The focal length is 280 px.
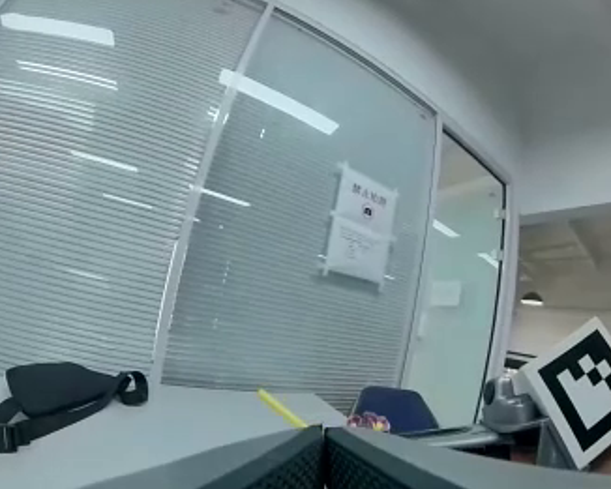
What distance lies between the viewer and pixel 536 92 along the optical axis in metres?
1.966

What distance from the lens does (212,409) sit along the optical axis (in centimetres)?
67.8

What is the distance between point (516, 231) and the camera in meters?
1.852

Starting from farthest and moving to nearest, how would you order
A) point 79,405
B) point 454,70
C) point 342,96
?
point 454,70, point 342,96, point 79,405

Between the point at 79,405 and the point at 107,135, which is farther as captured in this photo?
the point at 107,135

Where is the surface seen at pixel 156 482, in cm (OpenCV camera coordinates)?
(-4.1, 6.1, 5.4)

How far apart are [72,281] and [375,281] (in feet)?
3.696

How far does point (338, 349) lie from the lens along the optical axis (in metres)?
1.089

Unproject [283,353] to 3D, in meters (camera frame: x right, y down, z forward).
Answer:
(-0.082, 0.399, 0.988)

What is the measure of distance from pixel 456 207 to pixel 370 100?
80.7 cm

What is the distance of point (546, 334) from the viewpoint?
3735 millimetres

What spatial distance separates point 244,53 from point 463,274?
1621 mm

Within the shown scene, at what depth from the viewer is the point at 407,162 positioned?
1388 millimetres

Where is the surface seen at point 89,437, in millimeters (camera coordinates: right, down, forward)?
(-421, 349, 385)

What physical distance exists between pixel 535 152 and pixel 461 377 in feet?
6.106

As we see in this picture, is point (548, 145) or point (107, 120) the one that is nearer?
point (107, 120)

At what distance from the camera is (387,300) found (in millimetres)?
1230

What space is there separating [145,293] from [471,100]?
7.386ft

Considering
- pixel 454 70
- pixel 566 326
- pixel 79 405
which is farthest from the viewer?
pixel 566 326

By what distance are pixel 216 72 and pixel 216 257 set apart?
2.330 ft

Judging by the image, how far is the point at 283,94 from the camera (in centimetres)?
112.4

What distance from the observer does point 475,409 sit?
1554 millimetres

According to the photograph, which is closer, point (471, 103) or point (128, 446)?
point (128, 446)
